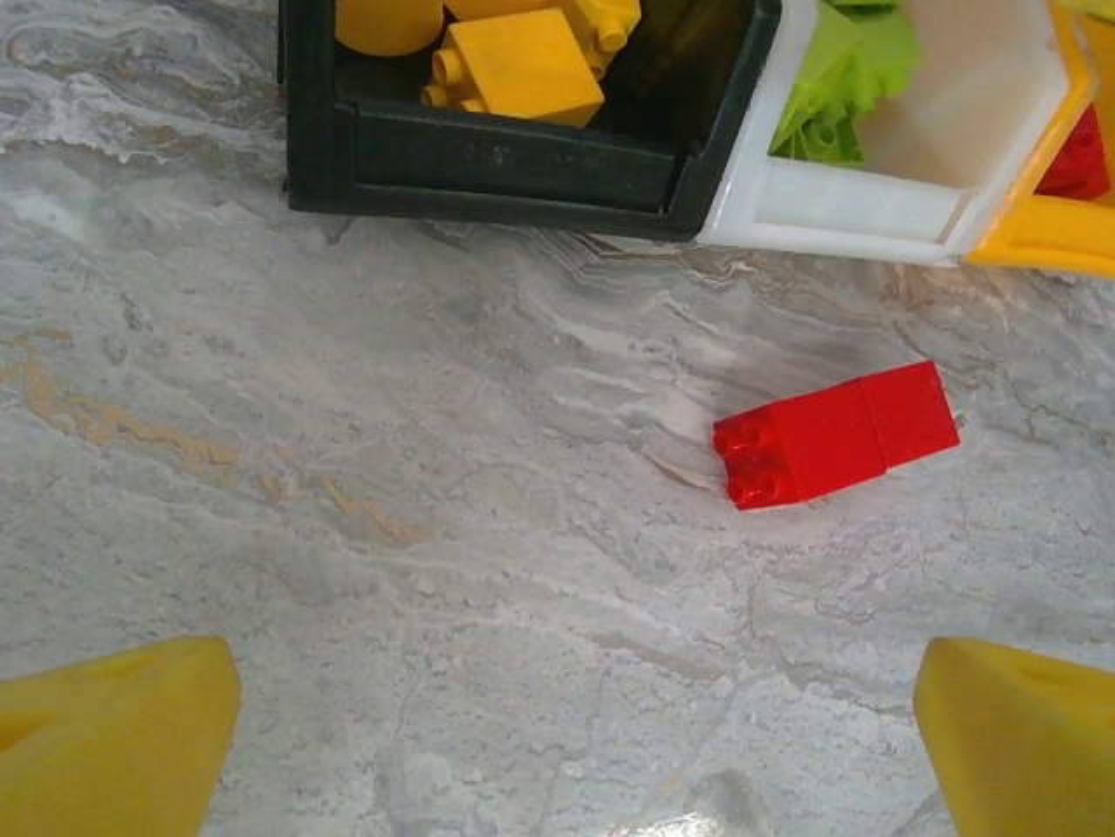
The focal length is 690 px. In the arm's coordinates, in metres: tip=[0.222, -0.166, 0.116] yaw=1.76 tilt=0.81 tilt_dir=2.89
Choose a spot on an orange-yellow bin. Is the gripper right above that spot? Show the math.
Orange-yellow bin: pixel (1044, 234)
Spot straight below the gripper: (420, 642)
Gap right in the image ≈ 0.229 m
Gap up in the image ≈ 0.152 m
Image right, in the arm's axes = (cos(yaw), sin(yaw)) = (cos(1.76), sin(1.76)) = (-0.188, 0.982)
Image up, in the arm's axes = (-sin(yaw), cos(yaw)) = (-0.982, -0.188)
Move = gap right × image right + gap up × image up = 0.229 × (-0.188, 0.982) + 0.152 × (-0.982, -0.188) = (-0.192, 0.196) m
New position = tip + move = (0.222, -0.166) + (-0.192, 0.196) = (0.030, 0.030) m
Length of the move = √((-0.192)² + 0.196²) = 0.274 m
Lined up (within 0.02 m)? 0.274 ≥ 0.02, so no
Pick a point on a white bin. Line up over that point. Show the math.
White bin: pixel (873, 201)
Spot straight below the gripper: (420, 642)
Gap right in the image ≈ 0.136 m
Gap up in the image ≈ 0.143 m
Image right, in the arm's axes = (cos(yaw), sin(yaw)) = (cos(1.76), sin(1.76)) = (-0.188, 0.982)
Image up, in the arm's axes = (-sin(yaw), cos(yaw)) = (-0.982, -0.188)
Move = gap right × image right + gap up × image up = 0.136 × (-0.188, 0.982) + 0.143 × (-0.982, -0.188) = (-0.166, 0.107) m
New position = tip + move = (0.222, -0.166) + (-0.166, 0.107) = (0.056, -0.059) m
Length of the move = √((-0.166)² + 0.107²) = 0.197 m
Lined up to begin with (within 0.02 m)? 0.197 ≥ 0.02, so no
